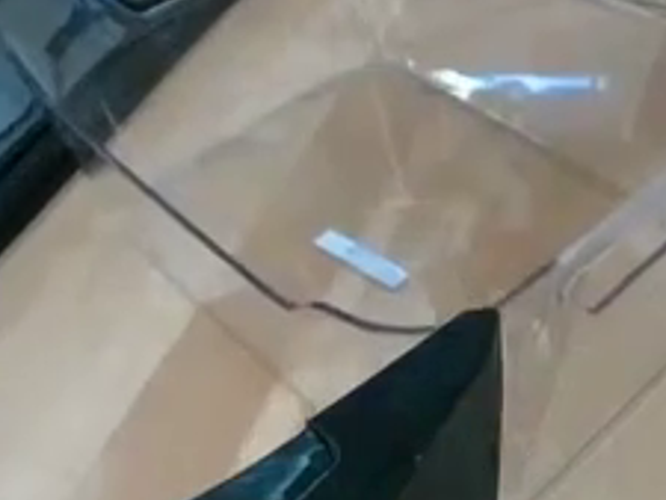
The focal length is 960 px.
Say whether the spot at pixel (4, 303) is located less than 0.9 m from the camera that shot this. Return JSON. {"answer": true}
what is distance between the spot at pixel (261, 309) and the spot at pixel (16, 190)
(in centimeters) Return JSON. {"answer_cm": 12.7}
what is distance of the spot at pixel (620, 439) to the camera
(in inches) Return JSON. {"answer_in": 11.7}
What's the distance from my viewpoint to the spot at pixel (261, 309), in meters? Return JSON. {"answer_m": 0.372}
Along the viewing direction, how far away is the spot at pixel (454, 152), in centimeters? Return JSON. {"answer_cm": 41.1}
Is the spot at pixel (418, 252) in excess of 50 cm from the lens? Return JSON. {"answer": false}
